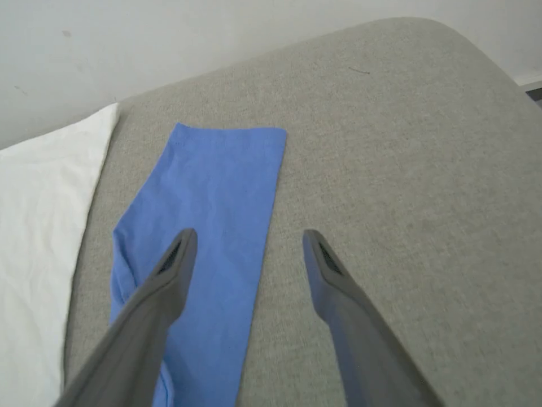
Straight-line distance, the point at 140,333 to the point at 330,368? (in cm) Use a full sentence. The distance from the point at 140,333 to the point at 330,368 is 11.8 centimeters.
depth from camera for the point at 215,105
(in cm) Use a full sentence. The z-distance from the camera to the point at 215,105 is 27.5 centimeters.
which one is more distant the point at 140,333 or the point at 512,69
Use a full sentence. Out of the point at 140,333 and the point at 512,69, the one further from the camera is the point at 512,69.
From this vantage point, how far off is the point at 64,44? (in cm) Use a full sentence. In this image, the depth of the point at 64,44 is roughly 35.6 centimeters.
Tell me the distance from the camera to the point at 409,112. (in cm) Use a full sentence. Looking through the camera, the point at 409,112 is about 23.1 centimeters away.
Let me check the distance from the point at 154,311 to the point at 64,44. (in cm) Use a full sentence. Taking depth into account, the point at 154,311 and the point at 64,44 are 45.7 centimeters apart.
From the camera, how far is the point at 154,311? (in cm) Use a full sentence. The distance from the camera to the point at 154,311 is 7.1 centimeters.
